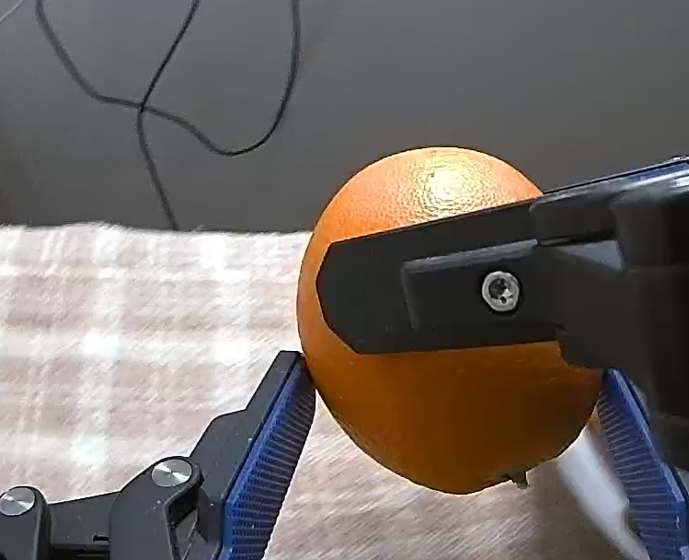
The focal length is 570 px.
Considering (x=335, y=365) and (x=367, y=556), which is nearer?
(x=335, y=365)

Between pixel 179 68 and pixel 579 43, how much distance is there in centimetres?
37.6

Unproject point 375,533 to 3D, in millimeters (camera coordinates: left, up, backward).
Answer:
(-7, -77, -161)

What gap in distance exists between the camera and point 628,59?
0.499 meters

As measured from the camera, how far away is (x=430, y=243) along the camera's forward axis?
0.076 m

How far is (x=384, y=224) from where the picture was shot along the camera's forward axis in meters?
0.106

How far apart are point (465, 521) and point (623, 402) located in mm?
88

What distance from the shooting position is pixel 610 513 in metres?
0.136

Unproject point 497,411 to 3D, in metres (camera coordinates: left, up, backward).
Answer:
(-0.025, -0.022, -0.091)

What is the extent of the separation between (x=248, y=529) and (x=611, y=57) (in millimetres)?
567

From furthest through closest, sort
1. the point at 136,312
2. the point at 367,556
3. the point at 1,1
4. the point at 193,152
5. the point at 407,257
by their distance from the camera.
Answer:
the point at 193,152
the point at 1,1
the point at 136,312
the point at 367,556
the point at 407,257

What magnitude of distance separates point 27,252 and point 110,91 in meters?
0.289

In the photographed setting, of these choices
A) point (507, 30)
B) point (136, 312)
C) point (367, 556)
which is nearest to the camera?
point (367, 556)

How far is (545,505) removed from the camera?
0.169 m

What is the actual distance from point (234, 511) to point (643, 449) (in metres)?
0.067

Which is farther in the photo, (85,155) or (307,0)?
(85,155)

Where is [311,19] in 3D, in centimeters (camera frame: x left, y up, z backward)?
(3.4, 21.4, -43.8)

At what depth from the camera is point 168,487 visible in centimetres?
8.1

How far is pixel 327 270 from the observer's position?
0.298ft

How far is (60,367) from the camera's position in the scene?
0.182m

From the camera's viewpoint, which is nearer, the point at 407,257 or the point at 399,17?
the point at 407,257

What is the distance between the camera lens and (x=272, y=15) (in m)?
0.427

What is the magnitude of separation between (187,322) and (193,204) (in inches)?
15.43
